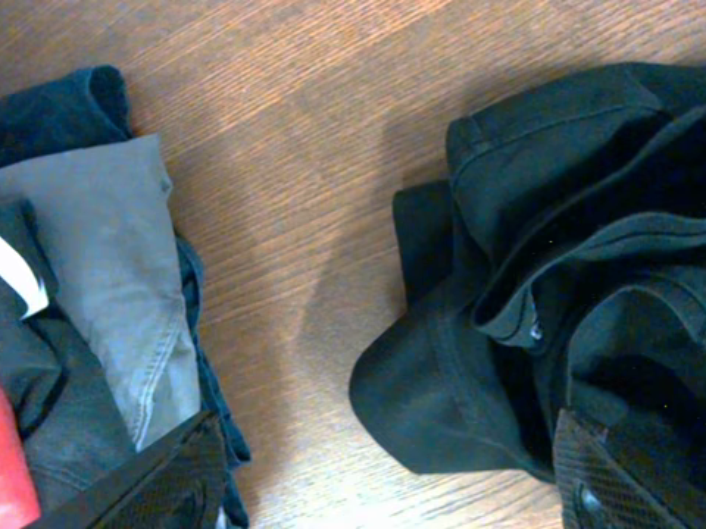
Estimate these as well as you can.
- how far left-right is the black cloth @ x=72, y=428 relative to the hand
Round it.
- 15 cm left
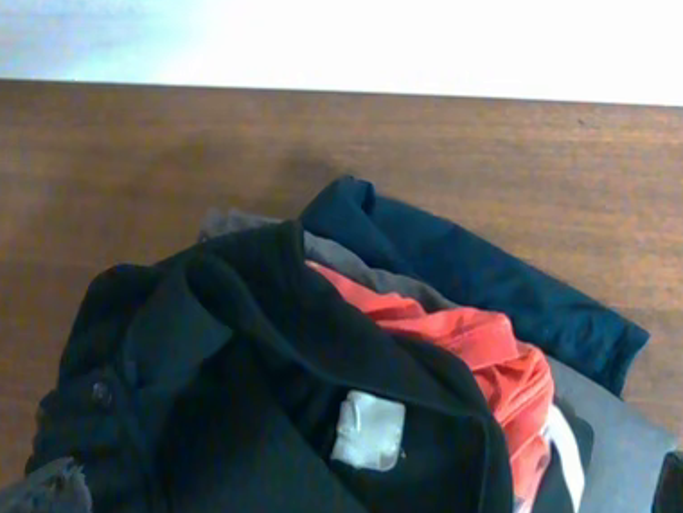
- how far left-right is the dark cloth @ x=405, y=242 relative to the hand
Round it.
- 2 cm right
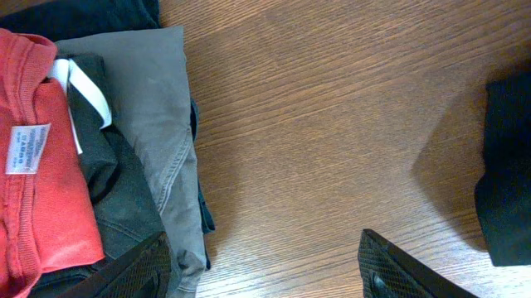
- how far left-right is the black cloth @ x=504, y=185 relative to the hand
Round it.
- 19 cm right
